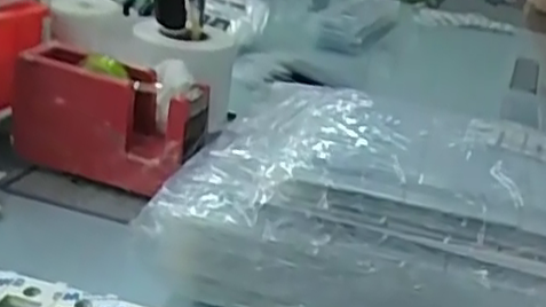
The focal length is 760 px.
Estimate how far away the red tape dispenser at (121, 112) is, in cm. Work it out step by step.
Edges: (14, 79), (207, 137)
Physical size: about 14.5 cm
Apparent size = sqrt((207 - 14)^2 + (137 - 79)^2) = 202 px
Distance from the camera = focal length * physical size / apparent size = 760 * 14.5 / 202 = 54.6 cm
